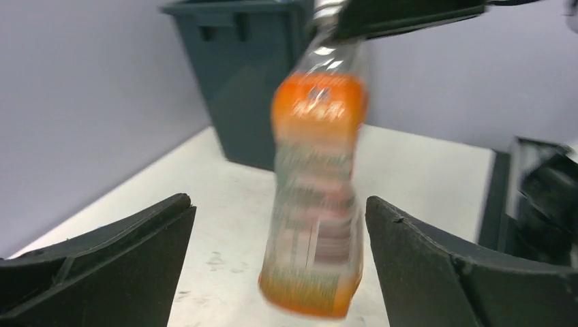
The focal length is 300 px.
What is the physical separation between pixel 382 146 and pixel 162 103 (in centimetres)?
54.2

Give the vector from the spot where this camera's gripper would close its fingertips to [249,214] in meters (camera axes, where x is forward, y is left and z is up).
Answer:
(0.416, 0.067, -0.073)

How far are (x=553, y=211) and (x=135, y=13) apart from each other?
793 mm

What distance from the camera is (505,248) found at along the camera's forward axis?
1.442 ft

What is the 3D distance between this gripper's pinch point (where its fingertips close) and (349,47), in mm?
86

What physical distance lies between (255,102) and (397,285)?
48.1cm

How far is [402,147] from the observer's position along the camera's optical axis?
685 millimetres

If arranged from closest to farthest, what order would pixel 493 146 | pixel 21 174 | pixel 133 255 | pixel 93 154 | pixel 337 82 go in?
pixel 133 255 < pixel 337 82 < pixel 21 174 < pixel 93 154 < pixel 493 146

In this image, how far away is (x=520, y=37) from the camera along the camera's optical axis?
55.5 cm

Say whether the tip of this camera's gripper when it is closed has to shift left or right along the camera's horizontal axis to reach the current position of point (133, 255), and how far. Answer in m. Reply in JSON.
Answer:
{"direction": "left", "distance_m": 0.043}

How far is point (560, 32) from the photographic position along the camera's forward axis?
1.717 feet

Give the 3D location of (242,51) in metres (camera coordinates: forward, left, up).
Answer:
(0.488, 0.075, 0.192)

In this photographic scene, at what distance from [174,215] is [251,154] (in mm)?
529

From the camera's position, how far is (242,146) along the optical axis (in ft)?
2.13

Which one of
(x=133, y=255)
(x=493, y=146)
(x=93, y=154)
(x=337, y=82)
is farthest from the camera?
(x=493, y=146)

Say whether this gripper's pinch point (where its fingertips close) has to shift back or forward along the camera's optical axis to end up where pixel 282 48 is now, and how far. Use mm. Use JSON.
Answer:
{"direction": "forward", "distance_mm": 305}

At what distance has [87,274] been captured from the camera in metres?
0.07

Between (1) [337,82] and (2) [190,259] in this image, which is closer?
(1) [337,82]

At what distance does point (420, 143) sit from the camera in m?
0.69

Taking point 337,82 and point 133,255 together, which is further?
point 337,82

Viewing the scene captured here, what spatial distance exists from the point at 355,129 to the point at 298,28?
1.203ft

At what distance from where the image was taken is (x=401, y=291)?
102 millimetres

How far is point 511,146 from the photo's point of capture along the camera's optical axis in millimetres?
658

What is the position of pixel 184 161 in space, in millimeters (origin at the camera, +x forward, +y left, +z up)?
(731, 256, 13)

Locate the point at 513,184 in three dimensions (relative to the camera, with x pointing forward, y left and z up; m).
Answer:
(0.550, -0.427, -0.033)

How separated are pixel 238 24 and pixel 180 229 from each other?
40.4 centimetres

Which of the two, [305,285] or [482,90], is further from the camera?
[482,90]
